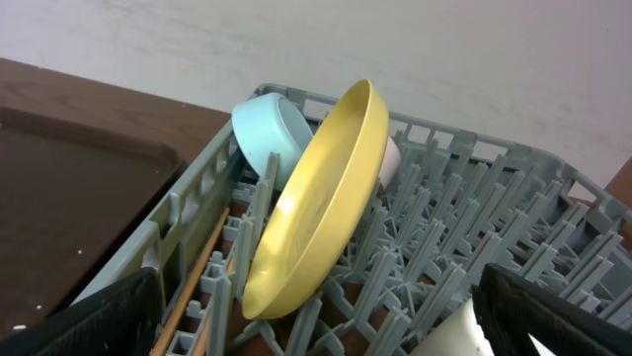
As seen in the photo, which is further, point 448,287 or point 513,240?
point 513,240

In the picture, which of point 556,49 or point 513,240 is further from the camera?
point 556,49

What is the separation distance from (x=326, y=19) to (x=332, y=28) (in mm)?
16

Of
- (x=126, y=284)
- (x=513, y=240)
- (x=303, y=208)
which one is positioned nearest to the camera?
(x=126, y=284)

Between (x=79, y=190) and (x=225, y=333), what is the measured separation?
9.98 inches

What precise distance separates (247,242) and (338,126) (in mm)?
141

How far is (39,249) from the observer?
0.273 m

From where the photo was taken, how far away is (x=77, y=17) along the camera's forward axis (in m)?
0.545

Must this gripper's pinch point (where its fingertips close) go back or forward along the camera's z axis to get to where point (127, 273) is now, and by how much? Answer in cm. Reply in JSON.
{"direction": "forward", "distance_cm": 7.6}

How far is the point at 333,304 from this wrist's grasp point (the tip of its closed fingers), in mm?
212

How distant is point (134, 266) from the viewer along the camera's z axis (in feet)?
0.580

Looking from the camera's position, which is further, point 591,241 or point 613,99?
point 613,99

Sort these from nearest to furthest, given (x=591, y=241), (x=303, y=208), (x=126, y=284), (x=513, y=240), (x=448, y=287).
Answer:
(x=126, y=284) → (x=448, y=287) → (x=303, y=208) → (x=513, y=240) → (x=591, y=241)

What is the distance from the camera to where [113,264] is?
6.51 inches

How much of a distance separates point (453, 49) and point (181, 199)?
1.612ft

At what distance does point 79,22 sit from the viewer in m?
0.549

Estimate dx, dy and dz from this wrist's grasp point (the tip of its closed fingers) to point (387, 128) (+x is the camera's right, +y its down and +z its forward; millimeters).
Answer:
(41, -62, 83)

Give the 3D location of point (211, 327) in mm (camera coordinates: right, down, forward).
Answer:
(-64, 95, 201)

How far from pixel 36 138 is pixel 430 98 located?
1.930 feet

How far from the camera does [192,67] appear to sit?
569 millimetres

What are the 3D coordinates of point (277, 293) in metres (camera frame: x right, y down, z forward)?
(-0.018, 0.059, 0.162)

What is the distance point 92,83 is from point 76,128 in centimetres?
21.1

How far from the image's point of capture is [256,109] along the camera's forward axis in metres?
0.336

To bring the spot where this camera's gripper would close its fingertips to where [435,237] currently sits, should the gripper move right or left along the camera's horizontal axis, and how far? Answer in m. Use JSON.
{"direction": "right", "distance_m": 0.111}

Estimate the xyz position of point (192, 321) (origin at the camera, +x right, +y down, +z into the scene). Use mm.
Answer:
(-92, 110, 241)

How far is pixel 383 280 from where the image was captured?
9.64 inches

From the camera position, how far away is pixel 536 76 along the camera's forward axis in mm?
533
